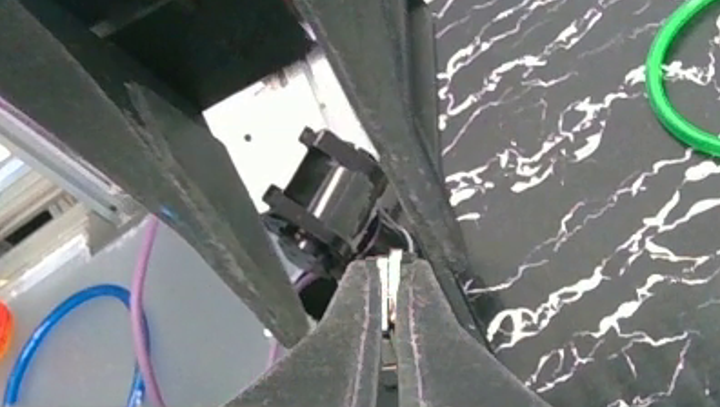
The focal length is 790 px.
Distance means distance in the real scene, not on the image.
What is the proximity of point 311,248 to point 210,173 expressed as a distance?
330 millimetres

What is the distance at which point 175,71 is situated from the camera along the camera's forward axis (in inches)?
8.22

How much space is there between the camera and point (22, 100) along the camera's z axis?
0.17 meters

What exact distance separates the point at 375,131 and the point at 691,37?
0.50m

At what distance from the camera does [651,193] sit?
53.8 cm

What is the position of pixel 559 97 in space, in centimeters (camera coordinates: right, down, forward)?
(16.2, -8.7, 63.1)

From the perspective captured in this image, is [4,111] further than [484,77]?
Yes

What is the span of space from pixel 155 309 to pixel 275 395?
2.318ft

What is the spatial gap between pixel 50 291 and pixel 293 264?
1.331 feet

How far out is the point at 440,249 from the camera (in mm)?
188

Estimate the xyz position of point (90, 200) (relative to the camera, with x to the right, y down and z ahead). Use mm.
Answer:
(-290, -4, 865)

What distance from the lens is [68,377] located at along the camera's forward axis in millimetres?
776

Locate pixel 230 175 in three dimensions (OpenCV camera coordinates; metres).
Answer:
(-0.034, -0.008, 0.211)

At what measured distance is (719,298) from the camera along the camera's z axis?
475mm

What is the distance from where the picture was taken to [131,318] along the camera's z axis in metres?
0.75

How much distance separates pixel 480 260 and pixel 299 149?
0.16 meters

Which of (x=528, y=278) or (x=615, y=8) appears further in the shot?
(x=615, y=8)

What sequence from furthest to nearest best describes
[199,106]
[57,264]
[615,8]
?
[57,264], [615,8], [199,106]

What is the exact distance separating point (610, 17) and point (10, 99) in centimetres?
57.5

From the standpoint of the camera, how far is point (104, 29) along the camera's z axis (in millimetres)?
188

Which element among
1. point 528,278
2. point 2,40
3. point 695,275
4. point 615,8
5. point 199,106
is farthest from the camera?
point 615,8

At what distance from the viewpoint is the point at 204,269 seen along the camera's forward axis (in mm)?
753

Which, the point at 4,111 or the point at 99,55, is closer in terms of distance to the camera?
the point at 99,55
